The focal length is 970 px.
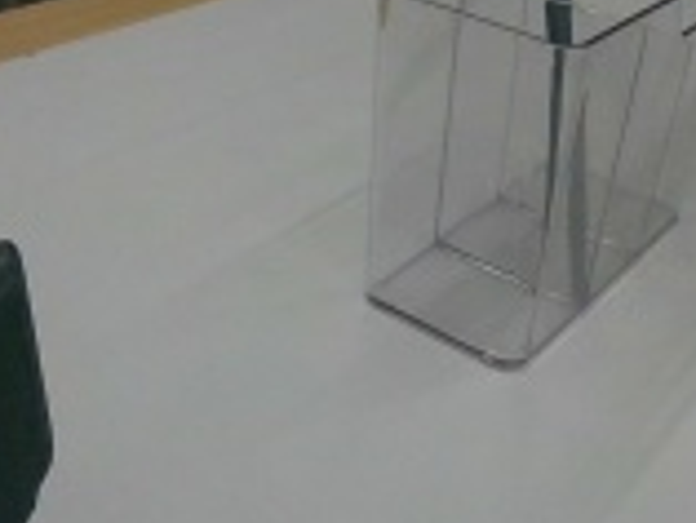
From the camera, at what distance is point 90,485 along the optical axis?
24.8 cm

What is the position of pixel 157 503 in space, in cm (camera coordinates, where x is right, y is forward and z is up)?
(-4.7, 24.3, -6.0)

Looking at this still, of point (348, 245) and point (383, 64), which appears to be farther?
point (348, 245)

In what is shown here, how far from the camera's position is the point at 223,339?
29.8 cm

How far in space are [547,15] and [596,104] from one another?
0.123ft

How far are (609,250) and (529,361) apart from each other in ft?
0.16

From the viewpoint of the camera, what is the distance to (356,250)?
0.34m

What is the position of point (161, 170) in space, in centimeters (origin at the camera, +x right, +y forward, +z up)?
(-7.0, 38.0, 3.4)

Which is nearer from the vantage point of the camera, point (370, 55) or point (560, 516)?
point (560, 516)

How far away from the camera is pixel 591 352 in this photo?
11.62 inches

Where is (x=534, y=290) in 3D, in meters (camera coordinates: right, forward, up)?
(0.053, 0.271, -0.008)

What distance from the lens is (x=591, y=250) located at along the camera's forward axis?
294 mm

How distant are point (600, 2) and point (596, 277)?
0.351ft

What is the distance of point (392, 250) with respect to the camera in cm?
29.6

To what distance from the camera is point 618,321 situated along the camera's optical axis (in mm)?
308

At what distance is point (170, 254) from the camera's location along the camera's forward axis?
334 mm

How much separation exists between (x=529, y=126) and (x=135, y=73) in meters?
0.26

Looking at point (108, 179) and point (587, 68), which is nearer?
point (587, 68)

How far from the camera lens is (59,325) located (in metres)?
0.30

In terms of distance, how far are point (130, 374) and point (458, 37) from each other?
0.434 ft

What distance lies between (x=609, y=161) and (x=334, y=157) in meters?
0.14

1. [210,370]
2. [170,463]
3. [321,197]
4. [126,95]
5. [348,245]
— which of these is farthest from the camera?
[126,95]

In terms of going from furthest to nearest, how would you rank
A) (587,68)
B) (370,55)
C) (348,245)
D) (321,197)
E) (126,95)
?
(370,55), (126,95), (321,197), (348,245), (587,68)
